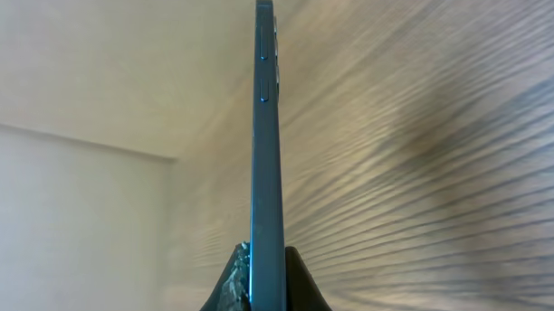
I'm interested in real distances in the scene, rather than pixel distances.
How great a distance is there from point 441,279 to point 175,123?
2.201ft

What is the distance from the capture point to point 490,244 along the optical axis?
177mm

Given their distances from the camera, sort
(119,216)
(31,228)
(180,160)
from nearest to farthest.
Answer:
(31,228), (119,216), (180,160)

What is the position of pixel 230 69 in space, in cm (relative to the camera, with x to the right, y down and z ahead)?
(-8.8, -16.3, 55.1)

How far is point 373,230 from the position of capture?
253 millimetres

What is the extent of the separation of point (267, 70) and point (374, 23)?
0.232 m

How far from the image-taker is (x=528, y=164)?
16.7 centimetres

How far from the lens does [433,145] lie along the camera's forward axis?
218mm

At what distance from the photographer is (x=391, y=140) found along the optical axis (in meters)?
0.251

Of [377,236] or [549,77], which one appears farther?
[377,236]

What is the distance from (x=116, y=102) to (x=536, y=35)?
696mm

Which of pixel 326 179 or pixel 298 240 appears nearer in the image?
pixel 326 179

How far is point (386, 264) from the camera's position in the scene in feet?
0.774

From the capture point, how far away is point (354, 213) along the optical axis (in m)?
0.275

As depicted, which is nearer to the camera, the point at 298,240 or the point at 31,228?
the point at 298,240

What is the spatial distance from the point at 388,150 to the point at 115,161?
0.871m

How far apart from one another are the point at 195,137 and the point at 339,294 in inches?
25.03

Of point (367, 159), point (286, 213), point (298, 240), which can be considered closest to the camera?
point (367, 159)

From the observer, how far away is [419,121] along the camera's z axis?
23.1 centimetres

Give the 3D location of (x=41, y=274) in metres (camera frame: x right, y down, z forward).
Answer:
(-0.566, 0.286, 0.698)

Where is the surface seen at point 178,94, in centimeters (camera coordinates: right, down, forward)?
(-20.9, -13.0, 62.1)

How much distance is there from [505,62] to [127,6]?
460mm

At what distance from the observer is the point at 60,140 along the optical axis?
81.8cm
